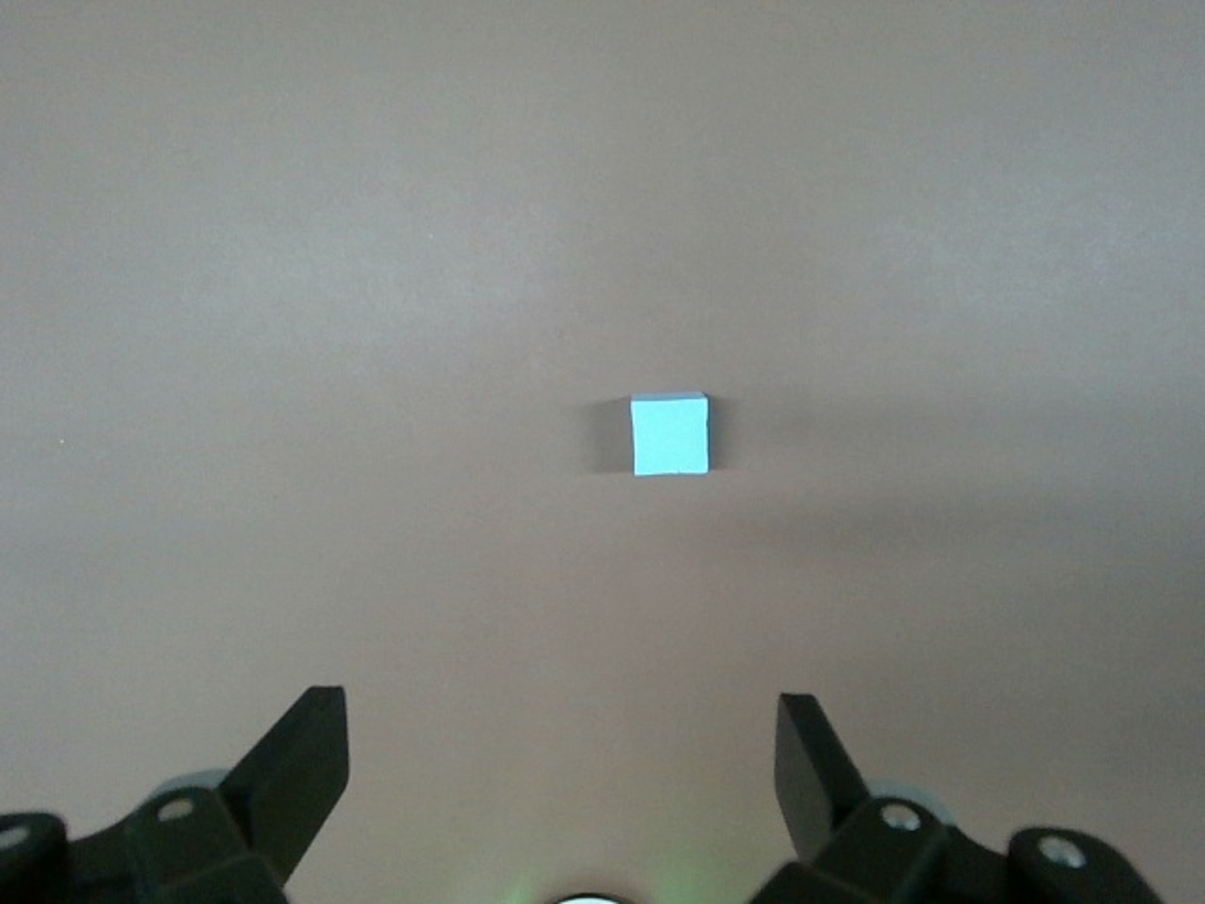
The width of the blue block is 59 millimetres.
The distance from the camera to the blue block comes out to 586 millimetres.
